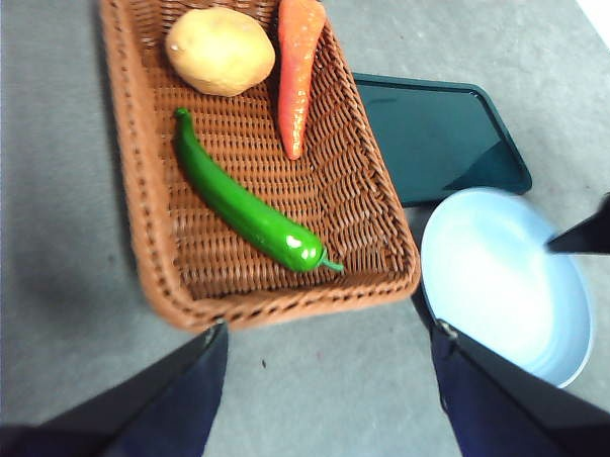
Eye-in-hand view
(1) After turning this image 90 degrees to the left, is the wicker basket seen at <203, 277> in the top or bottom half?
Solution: bottom
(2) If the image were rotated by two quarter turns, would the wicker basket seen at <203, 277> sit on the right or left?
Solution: right
